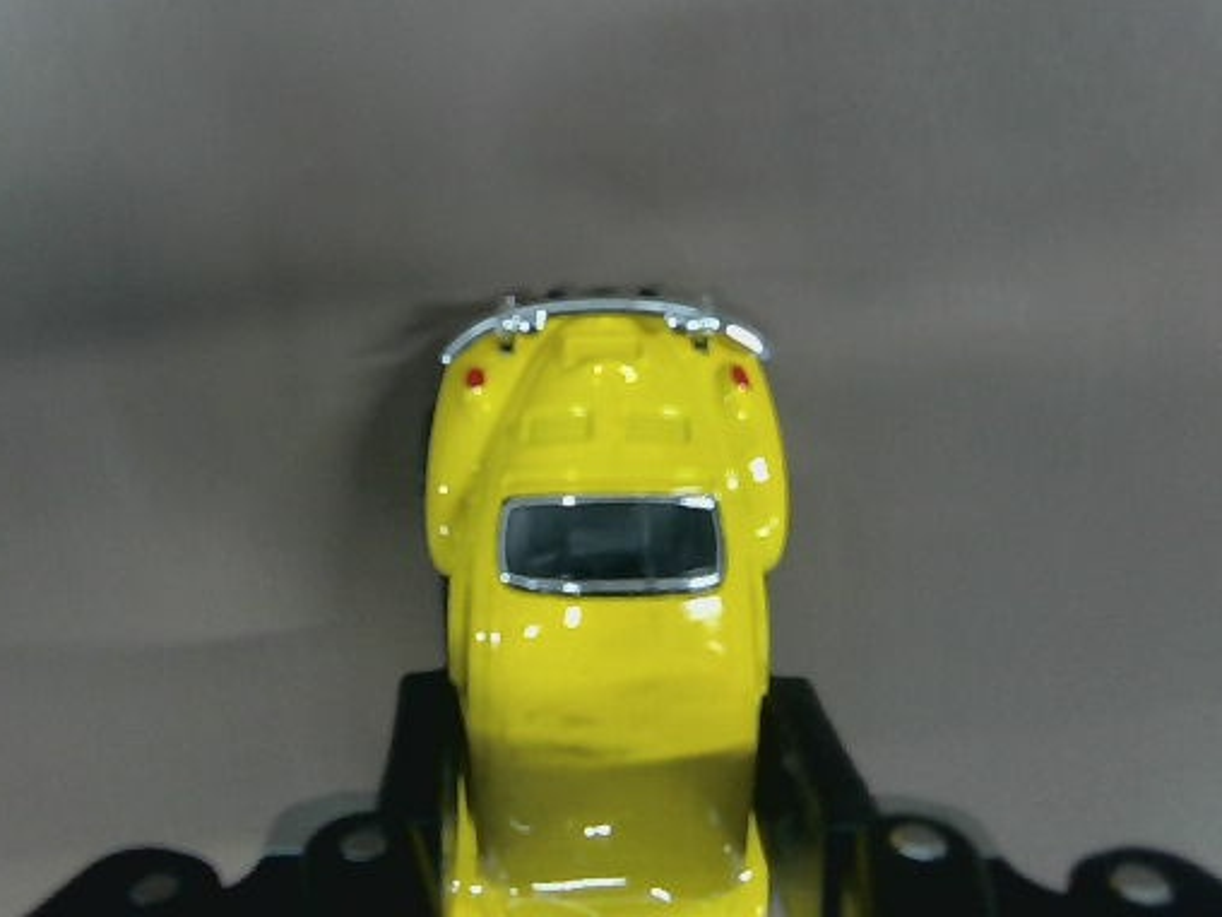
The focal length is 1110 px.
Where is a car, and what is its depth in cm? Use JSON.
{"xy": [602, 472], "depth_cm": 13.6}
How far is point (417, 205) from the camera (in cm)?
15.2
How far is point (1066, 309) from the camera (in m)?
0.16
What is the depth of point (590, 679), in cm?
13.1
